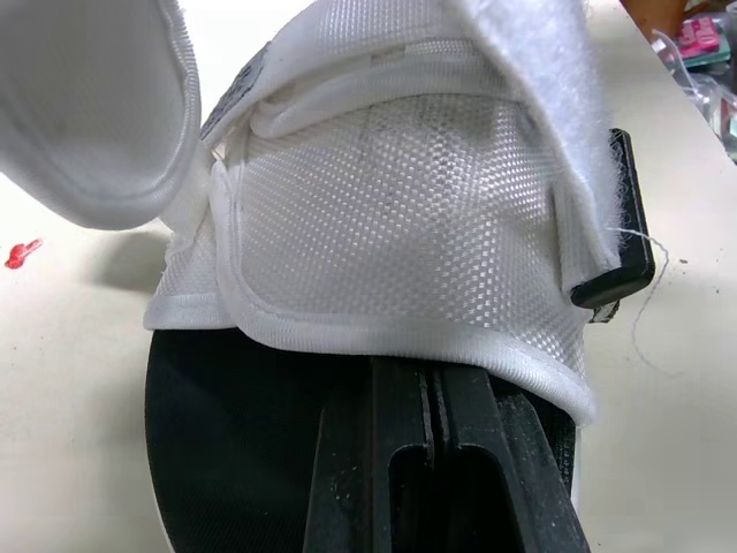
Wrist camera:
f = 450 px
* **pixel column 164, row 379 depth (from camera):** 0.103 m
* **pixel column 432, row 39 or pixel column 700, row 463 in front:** pixel column 432, row 39
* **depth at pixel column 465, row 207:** 0.072 m
